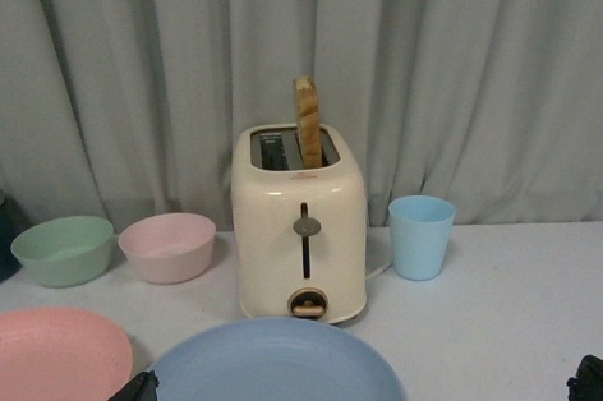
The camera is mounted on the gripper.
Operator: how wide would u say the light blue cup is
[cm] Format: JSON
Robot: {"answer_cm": 6.5}
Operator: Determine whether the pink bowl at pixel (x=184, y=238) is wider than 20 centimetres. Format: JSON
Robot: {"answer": false}
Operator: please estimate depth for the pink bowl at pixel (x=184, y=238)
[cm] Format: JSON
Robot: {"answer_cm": 68.3}
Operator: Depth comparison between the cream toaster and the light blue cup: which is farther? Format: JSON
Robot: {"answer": "light blue cup"}
